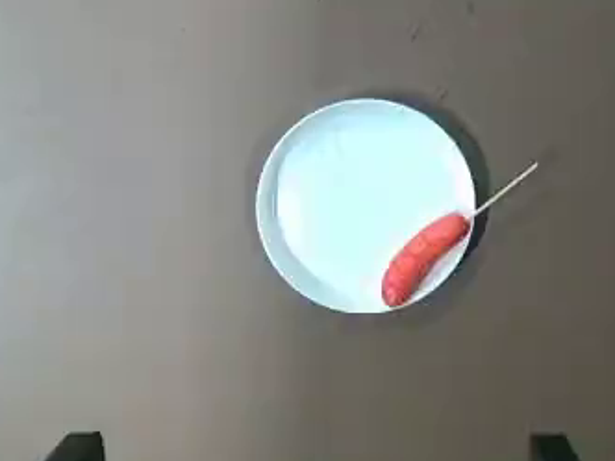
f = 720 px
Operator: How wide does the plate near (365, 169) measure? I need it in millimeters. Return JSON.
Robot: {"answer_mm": 182}
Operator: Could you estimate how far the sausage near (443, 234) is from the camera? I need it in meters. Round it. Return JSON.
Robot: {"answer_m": 0.60}
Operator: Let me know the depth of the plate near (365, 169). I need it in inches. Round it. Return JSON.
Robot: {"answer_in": 24}
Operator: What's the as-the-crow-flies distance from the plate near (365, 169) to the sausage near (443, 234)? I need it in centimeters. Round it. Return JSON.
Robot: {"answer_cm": 9}
